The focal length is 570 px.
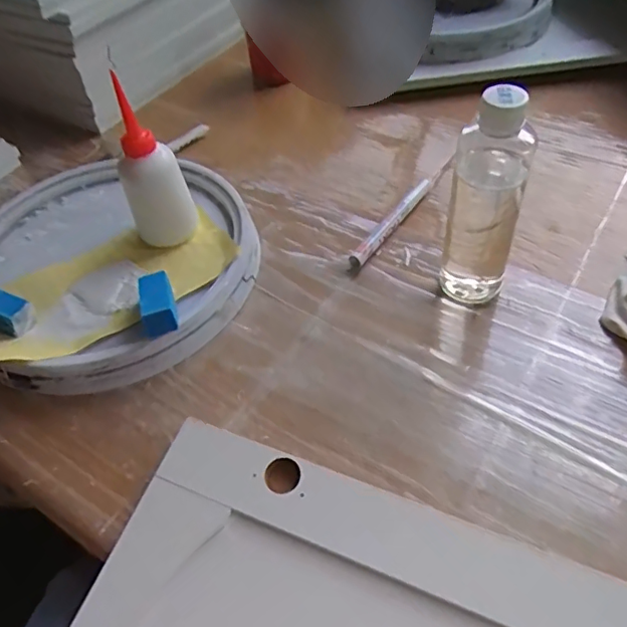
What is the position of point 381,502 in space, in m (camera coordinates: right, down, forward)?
(0.046, 0.128, 0.383)

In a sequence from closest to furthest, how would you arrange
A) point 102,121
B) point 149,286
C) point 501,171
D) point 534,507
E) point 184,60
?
point 534,507 → point 501,171 → point 149,286 → point 102,121 → point 184,60

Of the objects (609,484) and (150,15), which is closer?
(609,484)

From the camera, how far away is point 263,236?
1.986 ft

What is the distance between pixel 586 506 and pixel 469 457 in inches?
3.29

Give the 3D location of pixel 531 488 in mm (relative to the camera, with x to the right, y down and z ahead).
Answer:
(156, 126, 409)

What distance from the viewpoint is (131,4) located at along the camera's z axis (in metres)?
0.736

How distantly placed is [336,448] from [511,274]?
23.9 cm

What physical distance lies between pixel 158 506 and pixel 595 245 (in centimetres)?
46.1

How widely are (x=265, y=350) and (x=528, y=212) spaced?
1.043 ft

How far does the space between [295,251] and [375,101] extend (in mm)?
298

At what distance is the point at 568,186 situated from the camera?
0.624 metres

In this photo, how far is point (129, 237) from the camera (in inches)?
21.61

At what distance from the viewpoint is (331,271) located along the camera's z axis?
572 mm

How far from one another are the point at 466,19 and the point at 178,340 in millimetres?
646

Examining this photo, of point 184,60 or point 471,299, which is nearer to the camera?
point 471,299

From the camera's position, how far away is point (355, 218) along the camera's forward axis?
616 millimetres

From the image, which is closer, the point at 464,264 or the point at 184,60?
the point at 464,264

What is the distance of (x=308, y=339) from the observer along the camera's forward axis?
0.516m

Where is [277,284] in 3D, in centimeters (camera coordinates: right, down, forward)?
(-3.5, -2.8, 56.4)

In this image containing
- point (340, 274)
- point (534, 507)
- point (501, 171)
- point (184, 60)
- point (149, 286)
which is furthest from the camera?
point (184, 60)

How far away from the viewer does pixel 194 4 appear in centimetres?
87.3

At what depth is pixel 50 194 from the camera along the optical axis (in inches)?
25.16
